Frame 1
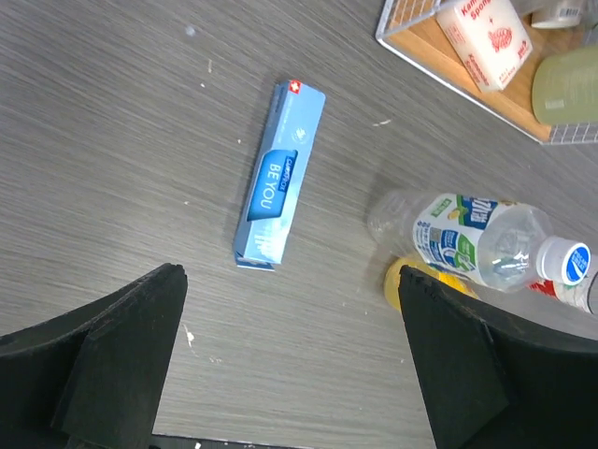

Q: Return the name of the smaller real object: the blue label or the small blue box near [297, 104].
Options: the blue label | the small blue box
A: the blue label
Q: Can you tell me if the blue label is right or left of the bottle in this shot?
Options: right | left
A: left
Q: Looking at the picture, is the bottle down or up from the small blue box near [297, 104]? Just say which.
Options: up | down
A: down
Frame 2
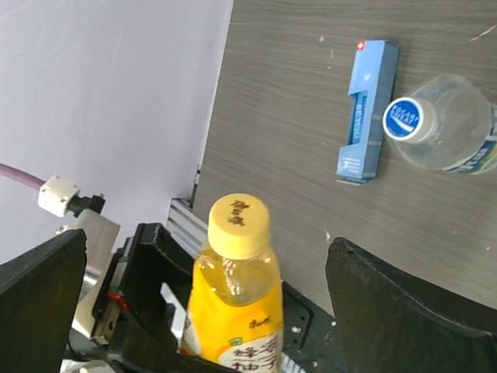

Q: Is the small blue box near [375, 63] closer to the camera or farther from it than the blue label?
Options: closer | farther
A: farther
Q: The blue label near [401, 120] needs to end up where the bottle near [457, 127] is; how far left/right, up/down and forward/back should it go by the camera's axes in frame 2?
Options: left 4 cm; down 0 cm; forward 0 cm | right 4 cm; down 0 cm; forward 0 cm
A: right 4 cm; down 0 cm; forward 0 cm
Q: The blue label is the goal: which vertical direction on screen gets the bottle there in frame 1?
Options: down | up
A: up
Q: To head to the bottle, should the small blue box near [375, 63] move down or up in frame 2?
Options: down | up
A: down
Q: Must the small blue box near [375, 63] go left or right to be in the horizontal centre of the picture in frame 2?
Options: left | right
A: left
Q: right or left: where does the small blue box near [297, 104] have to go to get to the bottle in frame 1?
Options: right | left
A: right
